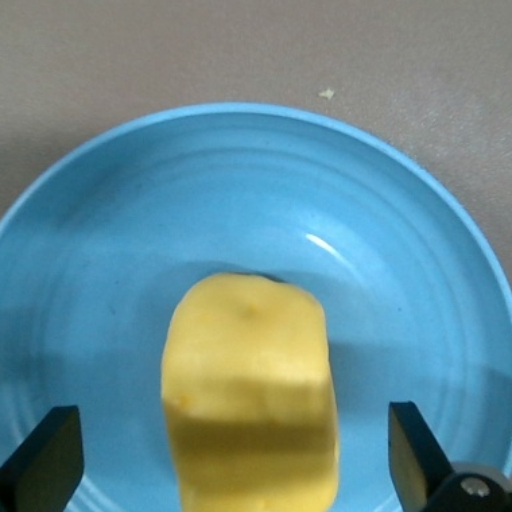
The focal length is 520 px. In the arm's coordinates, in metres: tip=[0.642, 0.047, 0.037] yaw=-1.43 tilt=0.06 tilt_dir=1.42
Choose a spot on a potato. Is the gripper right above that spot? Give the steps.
Potato: at (247, 406)
Spot straight below the gripper: (235, 415)
Offset right in the image: about 0.005 m
Offset up in the image: about 0.007 m
Image right, in the arm's axes = (cos(yaw), sin(yaw)) = (cos(-1.43), sin(-1.43)) = (0.140, -0.990)
Image up, in the arm's axes = (-sin(yaw), cos(yaw)) = (0.990, 0.140)
Move = offset right * image right + offset up * image up = 0.005 * (0.140, -0.990) + 0.007 * (0.990, 0.140) = (0.008, -0.004) m
Target = tip + move = (0.642, 0.047) + (0.008, -0.004) = (0.650, 0.043) m
Length of the move = sqrt(0.008^2 + (-0.004)^2) = 0.009 m
Lined up (within 0.02 m)? 0.009 < 0.02, so yes
